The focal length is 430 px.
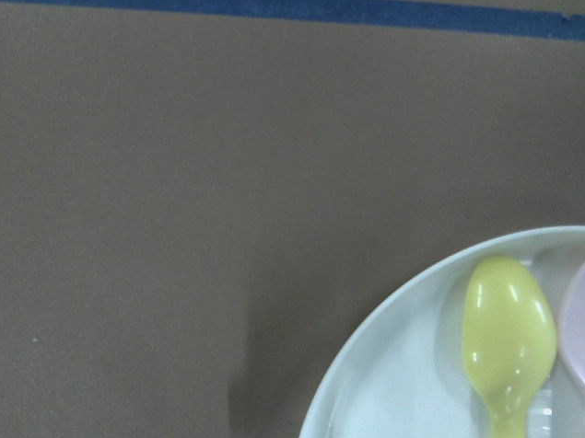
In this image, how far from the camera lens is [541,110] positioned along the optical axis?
0.526ft

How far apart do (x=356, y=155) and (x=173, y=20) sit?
0.272 feet

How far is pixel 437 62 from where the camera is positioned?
0.159 meters

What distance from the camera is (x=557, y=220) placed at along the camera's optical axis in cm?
16.2

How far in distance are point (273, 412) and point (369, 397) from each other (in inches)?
1.46

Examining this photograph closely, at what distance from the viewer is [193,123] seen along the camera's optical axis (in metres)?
0.157

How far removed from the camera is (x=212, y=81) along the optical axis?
15.7 cm

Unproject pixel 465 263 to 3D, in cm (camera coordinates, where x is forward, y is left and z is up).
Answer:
(15.4, -6.2, -1.6)

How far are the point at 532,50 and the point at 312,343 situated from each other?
5.41 inches

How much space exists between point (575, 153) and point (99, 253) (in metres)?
0.182

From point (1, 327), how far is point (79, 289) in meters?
0.033

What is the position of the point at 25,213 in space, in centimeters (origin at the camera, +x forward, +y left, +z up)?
(15.7, 9.8, 0.2)

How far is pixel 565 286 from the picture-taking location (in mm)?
148

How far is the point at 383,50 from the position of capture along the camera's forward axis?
0.158 meters

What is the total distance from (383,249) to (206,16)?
4.25 inches

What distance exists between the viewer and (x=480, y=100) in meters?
0.160

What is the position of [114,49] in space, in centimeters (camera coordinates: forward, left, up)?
(15.5, 6.5, 6.2)

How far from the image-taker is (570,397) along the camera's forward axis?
5.91 inches
